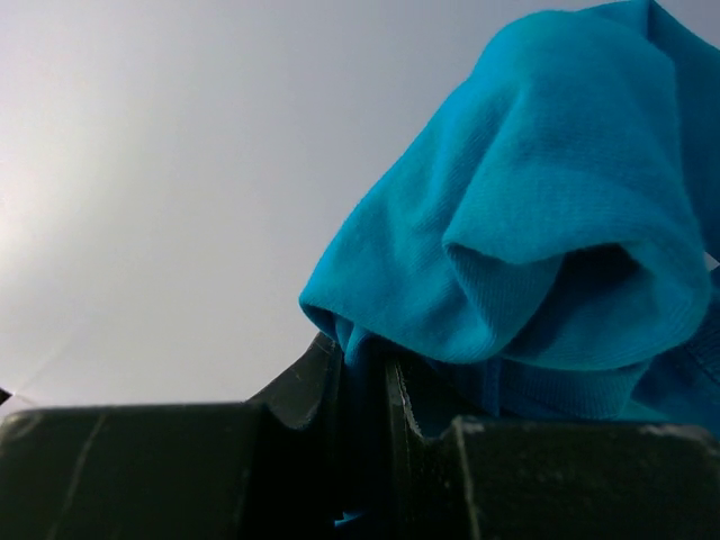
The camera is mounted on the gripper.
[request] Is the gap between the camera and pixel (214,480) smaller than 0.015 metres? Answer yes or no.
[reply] No
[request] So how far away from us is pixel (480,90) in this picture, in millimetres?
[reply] Approx. 92 millimetres
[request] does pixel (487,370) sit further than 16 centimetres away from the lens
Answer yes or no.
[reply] No
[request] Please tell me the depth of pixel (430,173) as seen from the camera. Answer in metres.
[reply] Approx. 0.098 metres
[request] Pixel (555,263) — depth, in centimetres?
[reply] Approx. 9.0 centimetres
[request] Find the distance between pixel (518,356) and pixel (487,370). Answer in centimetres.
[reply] Approx. 0.9 centimetres
